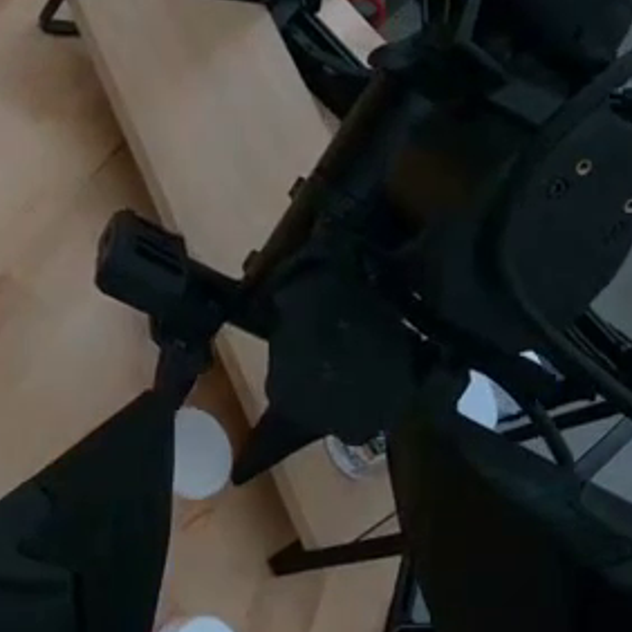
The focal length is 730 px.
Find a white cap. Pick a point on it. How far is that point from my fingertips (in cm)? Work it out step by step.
Where the fingertips would meet: at (287, 427), depth: about 11.0 cm
White cap: at (202, 442), depth: about 37.0 cm
Forward = object depth - fingertip depth = 37.0 - 11.0 = 26.0 cm
Right of the fingertips: about -1.9 cm
Down from the fingertips: about 5.3 cm
Total distance = sqrt(forward^2 + right^2 + down^2) = sqrt(26.0^2 + (-1.9)^2 + 5.3^2) = 26.6 cm
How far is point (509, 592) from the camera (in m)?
0.070
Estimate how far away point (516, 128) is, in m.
0.231
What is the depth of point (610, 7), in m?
0.257
